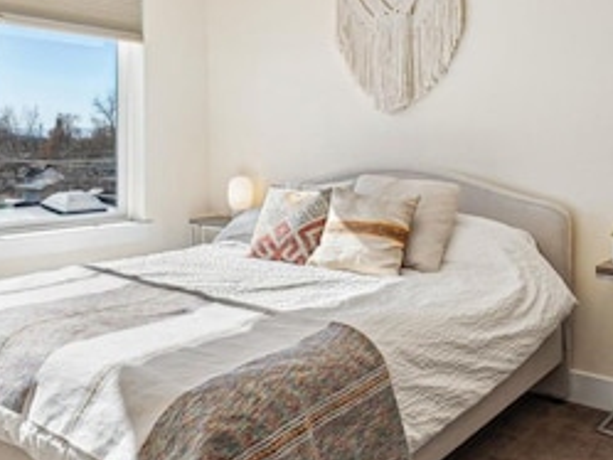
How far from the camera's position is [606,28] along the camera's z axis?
2847mm

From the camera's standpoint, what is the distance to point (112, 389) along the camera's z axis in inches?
58.8

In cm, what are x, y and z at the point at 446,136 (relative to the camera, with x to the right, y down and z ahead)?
(68, -47, 334)

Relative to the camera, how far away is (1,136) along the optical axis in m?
3.41

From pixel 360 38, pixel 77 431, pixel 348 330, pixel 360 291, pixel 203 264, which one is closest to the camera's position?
pixel 77 431

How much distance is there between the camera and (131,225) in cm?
394

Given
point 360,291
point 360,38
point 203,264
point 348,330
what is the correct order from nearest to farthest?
point 348,330 → point 360,291 → point 203,264 → point 360,38

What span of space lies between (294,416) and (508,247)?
162 centimetres

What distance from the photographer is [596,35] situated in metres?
2.87

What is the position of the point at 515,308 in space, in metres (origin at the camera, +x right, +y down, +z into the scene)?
(0.75, 0.27, 2.54)

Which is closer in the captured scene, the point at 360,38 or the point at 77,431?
the point at 77,431

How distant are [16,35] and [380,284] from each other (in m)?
2.38

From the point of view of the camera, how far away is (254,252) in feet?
10.1

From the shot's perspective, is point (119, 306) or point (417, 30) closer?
point (119, 306)

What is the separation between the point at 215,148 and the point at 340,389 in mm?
2886

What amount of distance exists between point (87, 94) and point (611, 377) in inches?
120

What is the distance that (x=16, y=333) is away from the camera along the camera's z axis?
1.81 metres

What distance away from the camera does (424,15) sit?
330 centimetres

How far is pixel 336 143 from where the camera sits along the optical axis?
3724mm

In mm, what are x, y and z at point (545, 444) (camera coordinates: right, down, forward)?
(886, 790, 2692)

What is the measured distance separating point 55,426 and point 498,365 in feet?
4.85

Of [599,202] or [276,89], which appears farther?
[276,89]

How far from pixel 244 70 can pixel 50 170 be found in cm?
132
